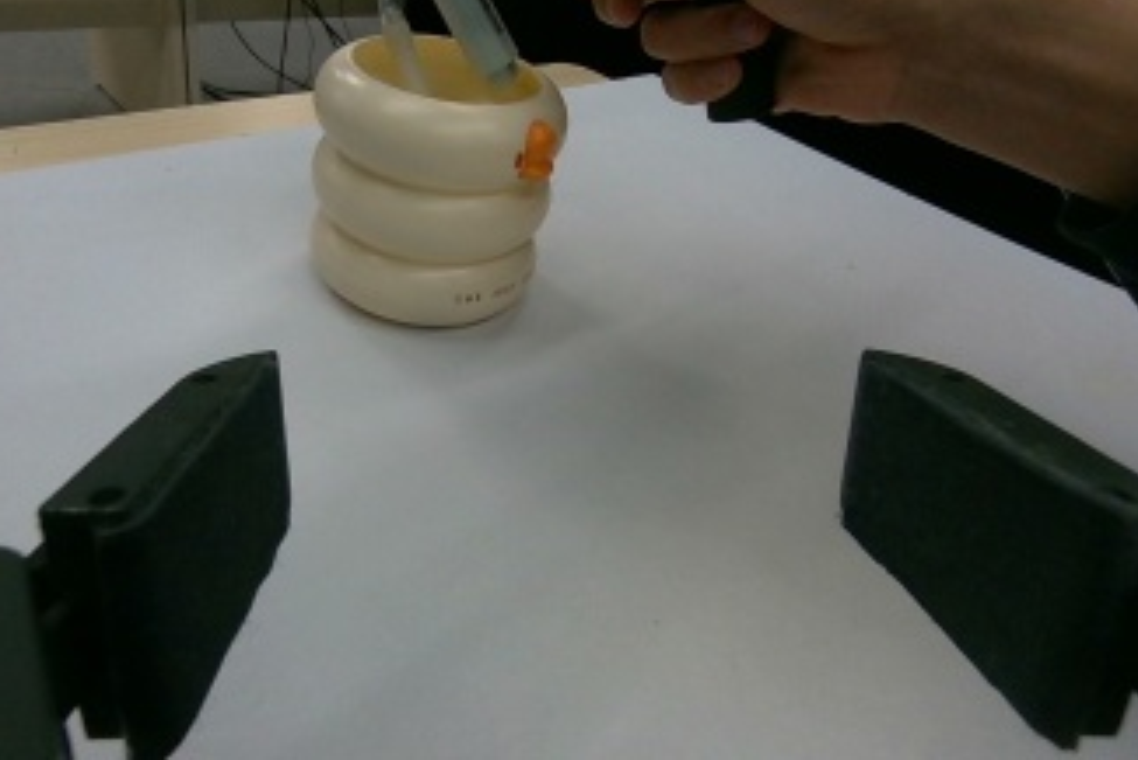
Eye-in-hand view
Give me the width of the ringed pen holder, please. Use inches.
roughly 3.7 inches

